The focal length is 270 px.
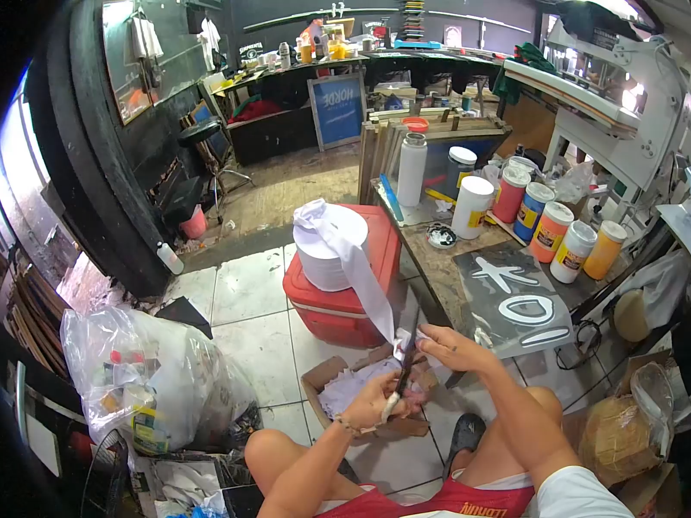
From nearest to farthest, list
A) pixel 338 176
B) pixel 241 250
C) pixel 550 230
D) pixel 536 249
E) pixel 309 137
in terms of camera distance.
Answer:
pixel 550 230
pixel 536 249
pixel 241 250
pixel 338 176
pixel 309 137

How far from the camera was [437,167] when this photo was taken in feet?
2.81

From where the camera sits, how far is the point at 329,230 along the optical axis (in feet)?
2.25

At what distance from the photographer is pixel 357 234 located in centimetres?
68.2

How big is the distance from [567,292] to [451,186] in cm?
50.9

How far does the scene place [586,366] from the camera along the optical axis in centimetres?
66.2

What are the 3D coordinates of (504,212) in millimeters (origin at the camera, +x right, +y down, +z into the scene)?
(516, -158, 753)

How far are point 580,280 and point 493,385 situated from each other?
545 millimetres

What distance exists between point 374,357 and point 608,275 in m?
0.83

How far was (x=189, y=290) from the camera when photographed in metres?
1.25

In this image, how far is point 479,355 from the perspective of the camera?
0.36 meters

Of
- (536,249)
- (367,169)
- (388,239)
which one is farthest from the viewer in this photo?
(367,169)

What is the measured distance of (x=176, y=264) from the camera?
1.30m

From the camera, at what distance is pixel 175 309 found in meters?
1.18

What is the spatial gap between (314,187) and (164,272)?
3.710 feet

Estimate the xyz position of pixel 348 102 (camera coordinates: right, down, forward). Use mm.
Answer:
(-17, -1289, 1933)

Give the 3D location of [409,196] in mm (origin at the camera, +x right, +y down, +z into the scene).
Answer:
(203, -203, 830)

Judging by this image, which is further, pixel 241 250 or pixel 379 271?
pixel 241 250

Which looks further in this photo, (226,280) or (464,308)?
(226,280)

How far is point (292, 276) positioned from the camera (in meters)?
0.81

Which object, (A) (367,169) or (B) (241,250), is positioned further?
(B) (241,250)

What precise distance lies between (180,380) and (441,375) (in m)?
0.80

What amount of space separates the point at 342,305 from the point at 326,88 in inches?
73.80
